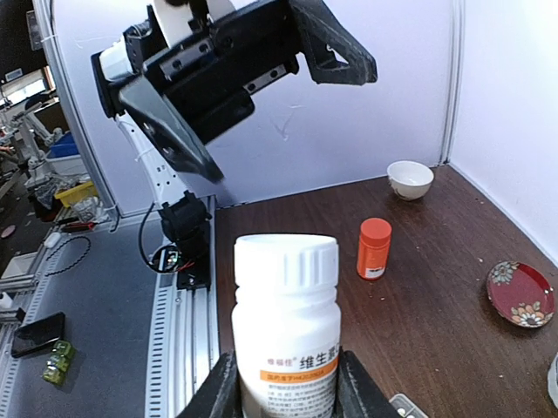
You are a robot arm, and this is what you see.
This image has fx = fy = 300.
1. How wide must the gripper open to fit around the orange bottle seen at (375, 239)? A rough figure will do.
About 50mm, judging by the image.
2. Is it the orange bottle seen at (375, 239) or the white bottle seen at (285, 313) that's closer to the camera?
Should be the white bottle.
